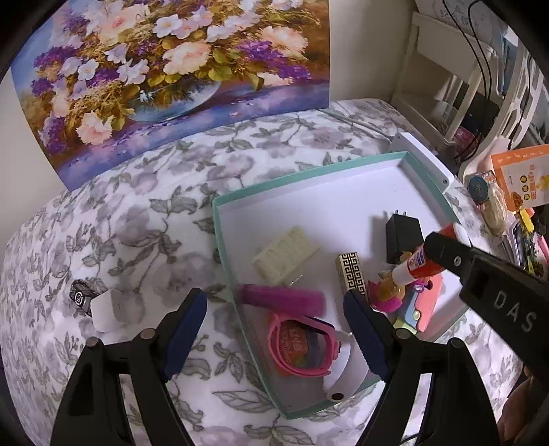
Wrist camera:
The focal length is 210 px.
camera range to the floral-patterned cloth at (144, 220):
24.0 cm
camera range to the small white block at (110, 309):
17.2 cm
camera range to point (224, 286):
21.0 cm
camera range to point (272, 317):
16.7 cm
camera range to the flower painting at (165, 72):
22.2 cm
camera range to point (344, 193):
25.5 cm
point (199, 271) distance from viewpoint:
21.8 cm
